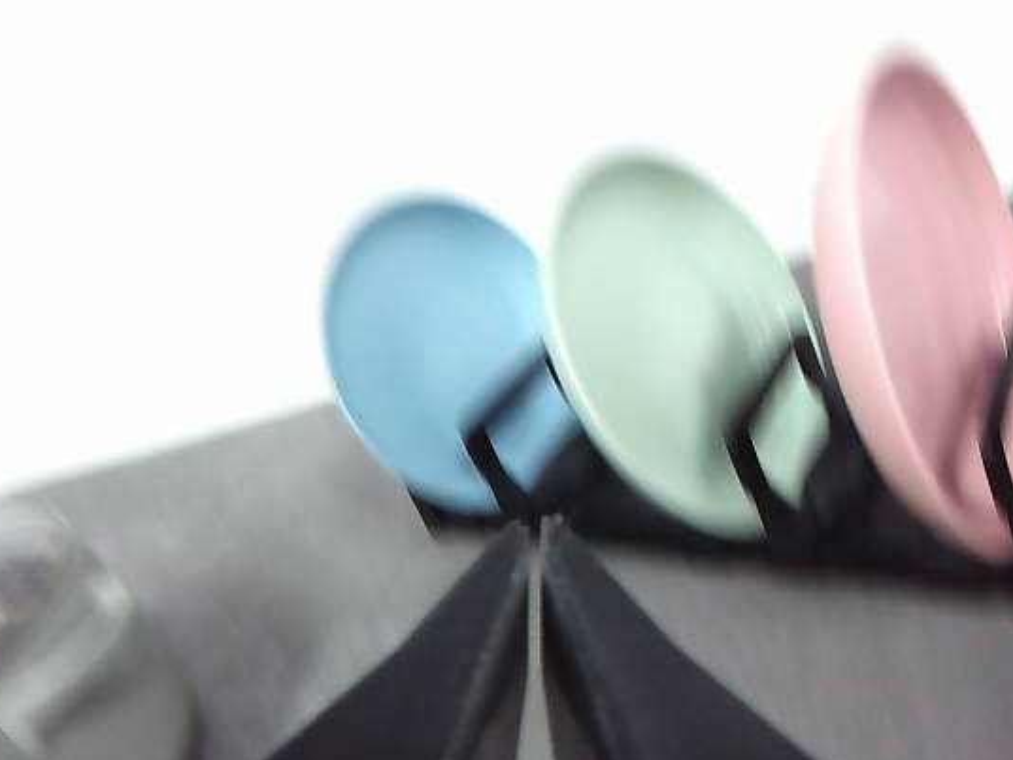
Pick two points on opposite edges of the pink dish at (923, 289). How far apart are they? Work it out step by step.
Physical size ≈ 19.1 cm
Opposite edges: (874, 71), (982, 559)
Apparent size = √((982 − 874)² + (559 − 71)²) = 500 px
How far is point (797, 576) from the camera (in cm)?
40.3
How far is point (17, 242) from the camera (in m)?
0.856
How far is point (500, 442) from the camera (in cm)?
54.9
